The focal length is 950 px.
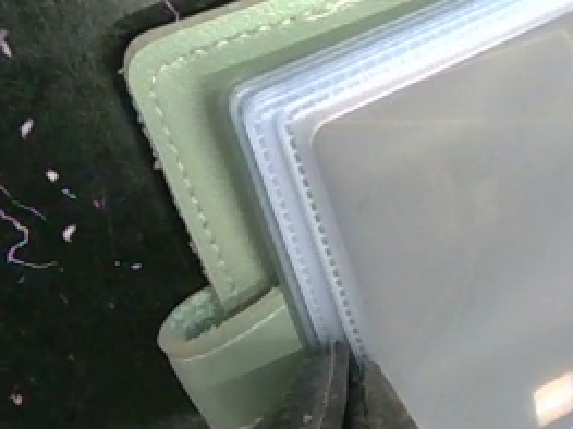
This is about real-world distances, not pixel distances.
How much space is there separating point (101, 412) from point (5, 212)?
0.04 m

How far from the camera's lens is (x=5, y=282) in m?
0.14

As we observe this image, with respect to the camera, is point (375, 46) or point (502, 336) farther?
point (502, 336)

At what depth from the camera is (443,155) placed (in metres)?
0.13

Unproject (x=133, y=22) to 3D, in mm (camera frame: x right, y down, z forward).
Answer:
(-20, -25, 126)

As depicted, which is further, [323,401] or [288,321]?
[288,321]

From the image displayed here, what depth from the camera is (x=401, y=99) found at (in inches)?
4.99

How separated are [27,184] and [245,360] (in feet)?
0.13

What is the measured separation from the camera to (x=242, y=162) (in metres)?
0.13

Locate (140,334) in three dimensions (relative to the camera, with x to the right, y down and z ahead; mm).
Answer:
(-22, 19, 148)

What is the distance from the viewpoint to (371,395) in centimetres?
12.2

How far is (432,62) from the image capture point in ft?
0.41

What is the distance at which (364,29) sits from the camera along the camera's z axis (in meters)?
0.13

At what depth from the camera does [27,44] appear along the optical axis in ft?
0.41

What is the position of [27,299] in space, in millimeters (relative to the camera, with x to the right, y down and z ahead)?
(-37, 13, 140)

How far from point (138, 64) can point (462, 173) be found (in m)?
0.05

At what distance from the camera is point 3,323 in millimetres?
140

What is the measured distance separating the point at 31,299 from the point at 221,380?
3.0 cm

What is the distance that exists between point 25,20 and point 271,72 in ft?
0.10

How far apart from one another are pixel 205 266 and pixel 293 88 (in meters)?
0.03
